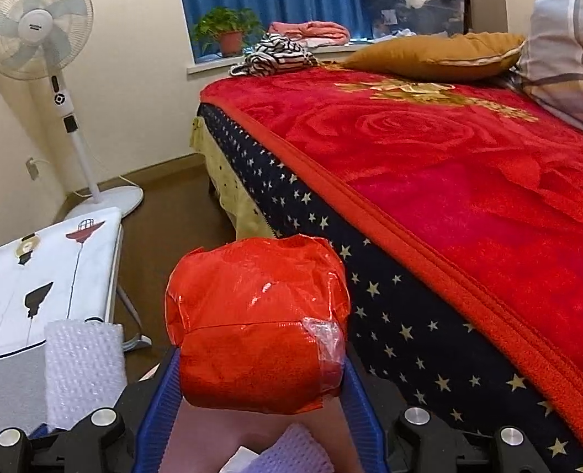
Input: I'd like to know how much farther the spot at 81,55 is than the spot at 286,185 from where the camera is.
Output: 76.7 cm
Input: How distant is the spot at 81,55 from the spot at 465,50?
Output: 143.4 cm
Input: camera distance: the spot at 229,375 less than the spot at 238,78?
Output: yes
